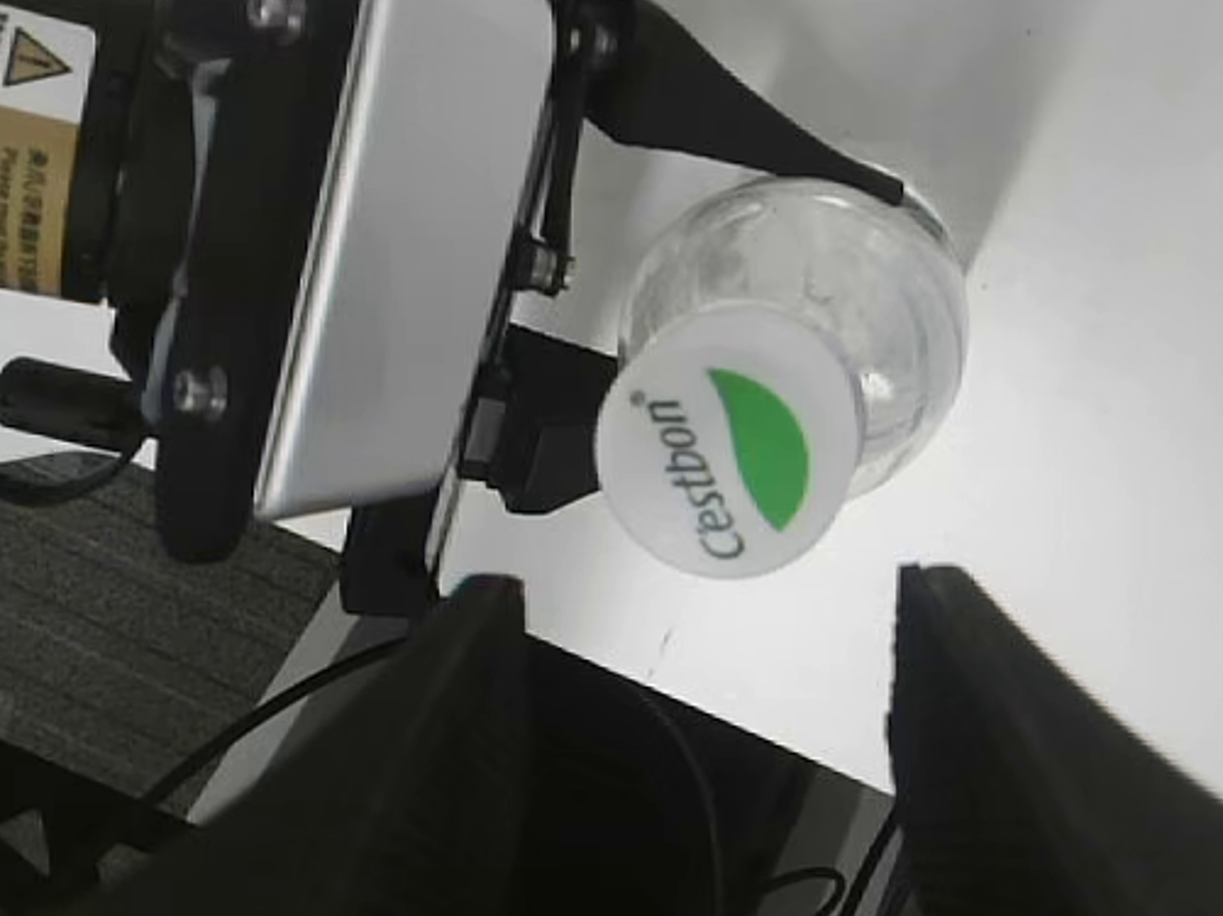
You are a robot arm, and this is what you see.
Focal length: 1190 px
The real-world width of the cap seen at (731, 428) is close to 3.4 cm.
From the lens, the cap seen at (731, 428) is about 14.1 cm away.
